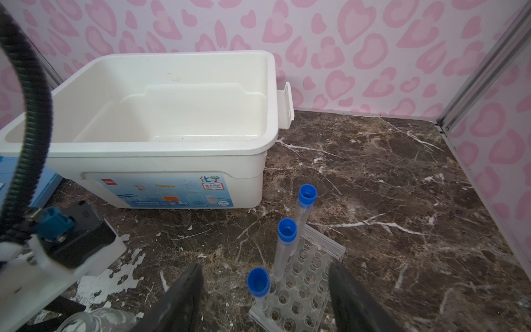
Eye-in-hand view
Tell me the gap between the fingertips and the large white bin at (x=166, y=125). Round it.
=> About 43 centimeters.
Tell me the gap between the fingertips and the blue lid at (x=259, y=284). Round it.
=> About 4 centimeters.
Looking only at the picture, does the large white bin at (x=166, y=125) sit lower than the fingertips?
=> No.
